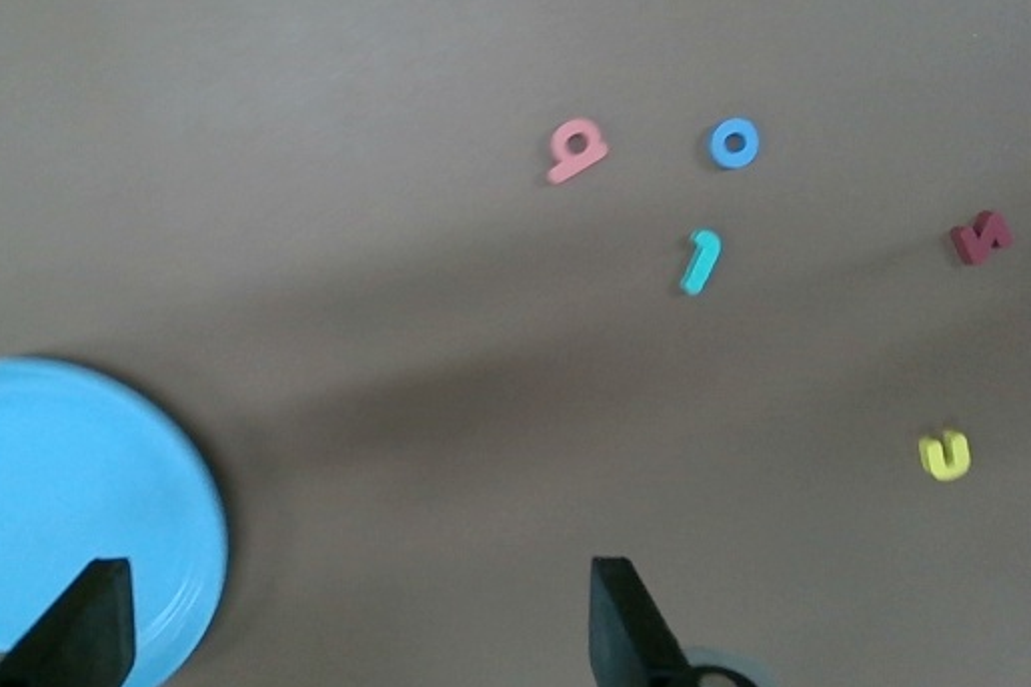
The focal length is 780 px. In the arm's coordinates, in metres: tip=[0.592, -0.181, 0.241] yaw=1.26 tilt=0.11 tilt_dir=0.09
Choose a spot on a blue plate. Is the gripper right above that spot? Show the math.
Blue plate: pixel (3, 473)
Spot straight below the gripper: (371, 312)
Gap right in the picture: about -0.193 m
Gap up in the picture: about -0.078 m
Picture right, in the arm's axes = (cos(yaw), sin(yaw)) = (cos(1.26), sin(1.26)) = (0.306, 0.952)
Picture up, in the arm's axes = (-sin(yaw), cos(yaw)) = (-0.952, 0.306)
Move = gap right * picture right + gap up * picture up = -0.193 * (0.306, 0.952) + (-0.078) * (-0.952, 0.306) = (0.015, -0.208) m
Goal = tip + move = (0.592, -0.181) + (0.015, -0.208) = (0.607, -0.389) m
Distance to move = sqrt(0.015^2 + (-0.208)^2) = 0.209 m
Lined up (within 0.02 m)? 0.209 >= 0.02, so no
